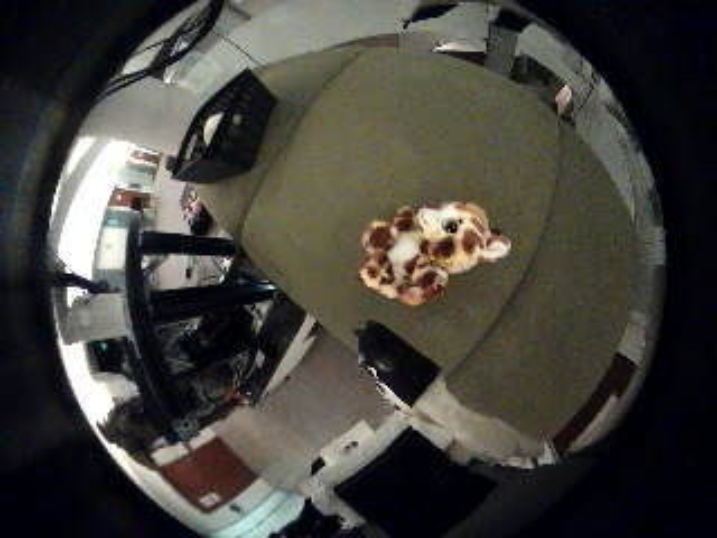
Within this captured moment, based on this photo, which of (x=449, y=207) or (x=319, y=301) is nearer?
(x=449, y=207)

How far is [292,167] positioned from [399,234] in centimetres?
28.3

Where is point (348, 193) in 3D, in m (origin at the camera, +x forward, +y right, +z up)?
(0.277, -0.015, 0.122)

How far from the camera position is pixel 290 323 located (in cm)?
46.8

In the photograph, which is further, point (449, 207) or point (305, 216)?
point (305, 216)

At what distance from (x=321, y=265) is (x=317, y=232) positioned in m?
0.06

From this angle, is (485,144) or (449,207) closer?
(449,207)

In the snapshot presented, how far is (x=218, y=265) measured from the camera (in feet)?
1.72

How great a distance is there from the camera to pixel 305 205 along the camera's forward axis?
12.02 inches

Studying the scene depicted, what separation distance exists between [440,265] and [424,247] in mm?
27

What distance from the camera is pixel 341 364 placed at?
77.7cm

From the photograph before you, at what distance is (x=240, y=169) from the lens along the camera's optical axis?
1.124ft

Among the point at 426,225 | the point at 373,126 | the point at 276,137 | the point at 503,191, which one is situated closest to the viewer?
the point at 426,225

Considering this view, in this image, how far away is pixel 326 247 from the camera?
29.4 centimetres

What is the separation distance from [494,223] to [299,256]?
342 mm

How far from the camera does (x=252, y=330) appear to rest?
1.695 ft

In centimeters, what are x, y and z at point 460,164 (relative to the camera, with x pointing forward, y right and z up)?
(21.8, 16.7, 16.1)

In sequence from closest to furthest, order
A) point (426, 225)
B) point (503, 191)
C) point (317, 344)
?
point (426, 225) < point (503, 191) < point (317, 344)

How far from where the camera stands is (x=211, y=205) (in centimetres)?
43.0

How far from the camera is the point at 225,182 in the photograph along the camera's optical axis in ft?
1.32

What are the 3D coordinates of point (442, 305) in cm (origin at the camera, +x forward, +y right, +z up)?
(23.9, 13.2, -6.4)

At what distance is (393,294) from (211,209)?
24.31 inches

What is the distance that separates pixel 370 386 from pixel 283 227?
84.3 cm
